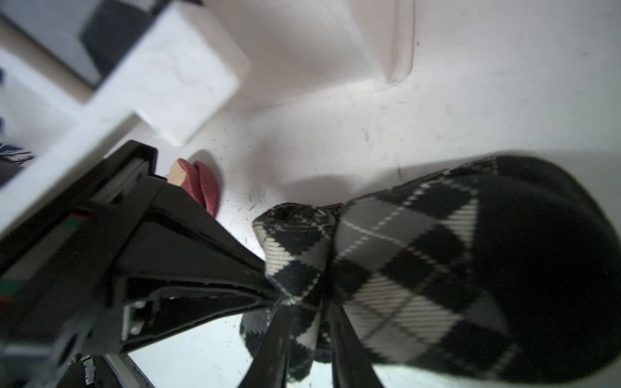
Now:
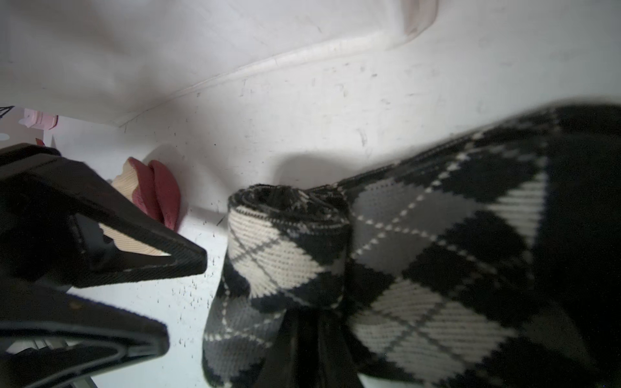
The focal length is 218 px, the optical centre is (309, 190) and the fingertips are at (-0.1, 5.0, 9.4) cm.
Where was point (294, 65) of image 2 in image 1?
[308, 100]
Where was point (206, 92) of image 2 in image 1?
[240, 116]
